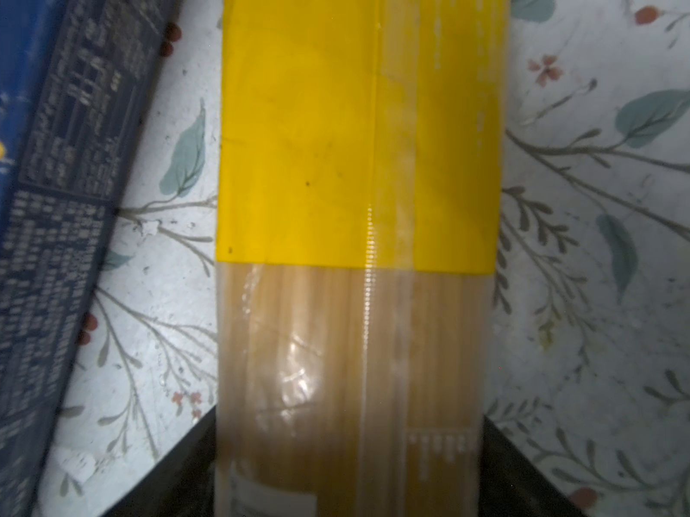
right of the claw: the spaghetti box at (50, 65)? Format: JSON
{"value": false}
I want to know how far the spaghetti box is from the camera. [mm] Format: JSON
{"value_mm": 67}
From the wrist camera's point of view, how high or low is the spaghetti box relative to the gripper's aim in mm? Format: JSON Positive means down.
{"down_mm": -94}
